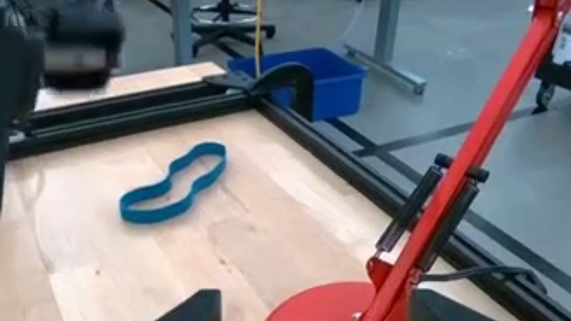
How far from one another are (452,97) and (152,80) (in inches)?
93.77

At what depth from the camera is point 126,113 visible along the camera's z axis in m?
0.654

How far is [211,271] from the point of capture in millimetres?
445

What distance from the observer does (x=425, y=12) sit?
13.967ft

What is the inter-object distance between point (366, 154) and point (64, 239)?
1.952m

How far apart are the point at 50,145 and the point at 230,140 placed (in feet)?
0.649

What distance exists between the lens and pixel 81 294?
41.4cm

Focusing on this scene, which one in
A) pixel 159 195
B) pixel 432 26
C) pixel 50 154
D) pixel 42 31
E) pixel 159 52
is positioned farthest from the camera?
pixel 432 26

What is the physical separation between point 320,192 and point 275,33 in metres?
3.081

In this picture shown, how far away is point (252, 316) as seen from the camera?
0.405 meters

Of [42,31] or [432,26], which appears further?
[432,26]

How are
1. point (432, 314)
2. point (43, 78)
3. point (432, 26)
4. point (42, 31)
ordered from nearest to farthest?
point (432, 314) → point (42, 31) → point (43, 78) → point (432, 26)

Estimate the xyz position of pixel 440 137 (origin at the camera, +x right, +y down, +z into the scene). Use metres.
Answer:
(0.681, -0.098, 2.518)

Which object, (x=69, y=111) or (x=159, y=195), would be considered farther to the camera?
(x=69, y=111)

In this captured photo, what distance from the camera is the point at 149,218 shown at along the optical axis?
49.8cm

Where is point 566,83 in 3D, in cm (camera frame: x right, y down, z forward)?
(132.4, -35.6, 273.7)

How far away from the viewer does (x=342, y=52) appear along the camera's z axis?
10.696 ft

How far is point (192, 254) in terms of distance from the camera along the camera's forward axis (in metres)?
0.463

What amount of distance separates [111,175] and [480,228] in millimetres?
1634

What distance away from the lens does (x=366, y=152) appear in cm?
236.6

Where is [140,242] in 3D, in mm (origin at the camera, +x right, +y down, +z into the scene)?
(-126, 71, 473)

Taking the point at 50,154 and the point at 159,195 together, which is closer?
the point at 159,195

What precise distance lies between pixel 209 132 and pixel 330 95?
1.940 metres
